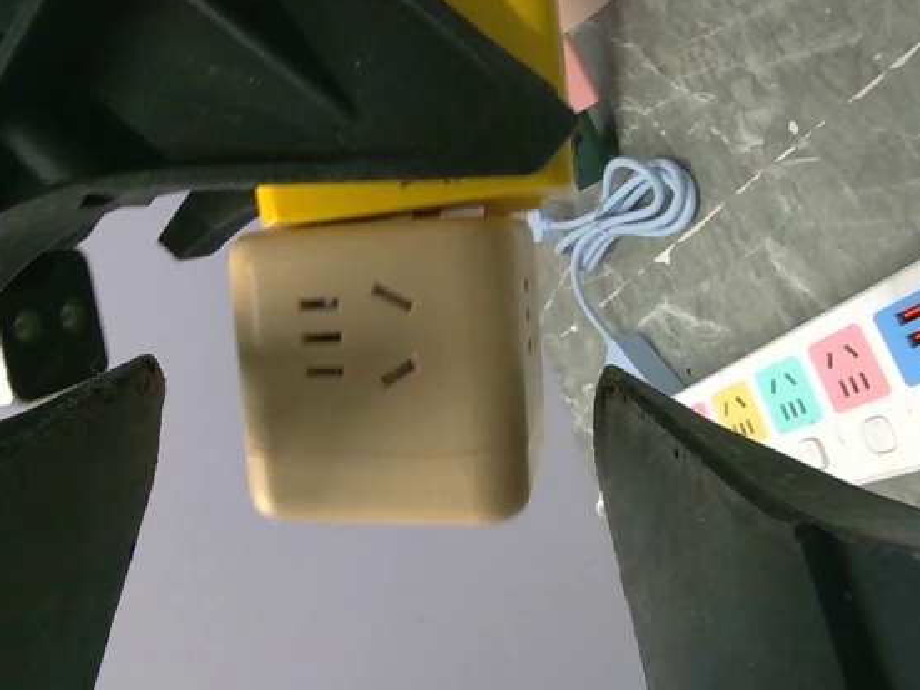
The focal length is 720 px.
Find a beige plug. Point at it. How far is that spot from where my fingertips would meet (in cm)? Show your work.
Where the fingertips would meet: at (379, 378), depth ~ 14.9 cm
Beige plug: at (383, 306), depth ~ 13.3 cm
Forward = object depth - fingertip depth = 13.3 - 14.9 = -1.6 cm
Right of the fingertips ~ 0.1 cm
Down from the fingertips ~ -1.5 cm
Distance = sqrt(forward**2 + right**2 + down**2) = sqrt((-1.6)**2 + 0.1**2 + (-1.5)**2) = 2.2 cm
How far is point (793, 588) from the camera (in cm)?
7.2
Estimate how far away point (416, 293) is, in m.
0.131
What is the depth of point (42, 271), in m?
0.203
